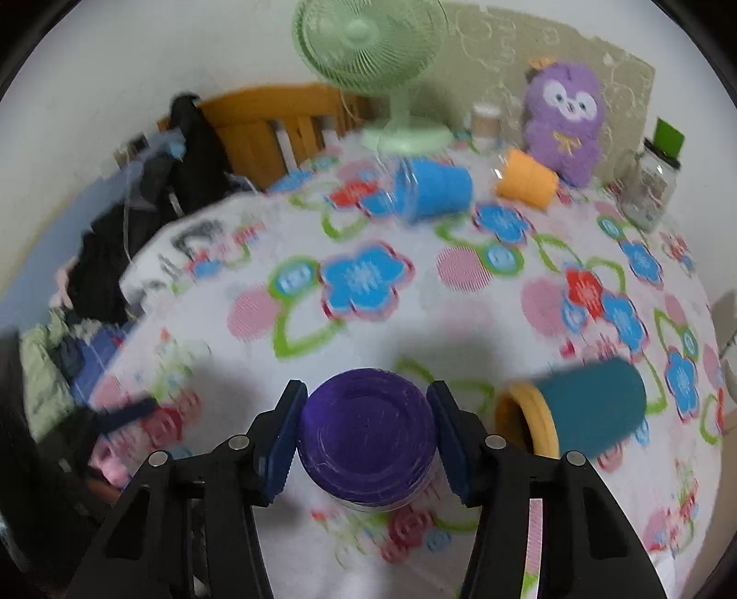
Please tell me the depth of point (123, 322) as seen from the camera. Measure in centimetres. 67.9
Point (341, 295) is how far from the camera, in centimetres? 25.1
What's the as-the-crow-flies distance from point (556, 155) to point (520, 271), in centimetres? 25.9
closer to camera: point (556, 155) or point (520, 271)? point (520, 271)
